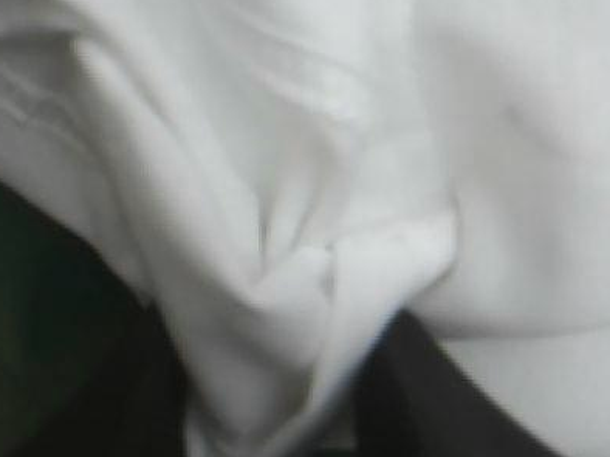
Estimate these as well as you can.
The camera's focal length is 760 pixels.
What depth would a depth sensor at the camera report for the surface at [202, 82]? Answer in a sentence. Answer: The depth is 10.7 cm.
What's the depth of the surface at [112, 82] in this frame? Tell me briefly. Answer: Roughly 10.3 cm from the viewpoint.
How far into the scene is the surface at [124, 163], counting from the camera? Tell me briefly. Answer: 10.4 cm.
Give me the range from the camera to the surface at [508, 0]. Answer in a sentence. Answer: The camera is 11.4 cm from the surface at [508, 0].
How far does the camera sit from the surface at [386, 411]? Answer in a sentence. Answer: It's 9.7 cm away.
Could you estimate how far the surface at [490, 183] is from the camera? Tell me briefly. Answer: About 11.7 cm from the camera.
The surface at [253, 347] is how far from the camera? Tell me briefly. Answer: Approximately 10.6 cm.
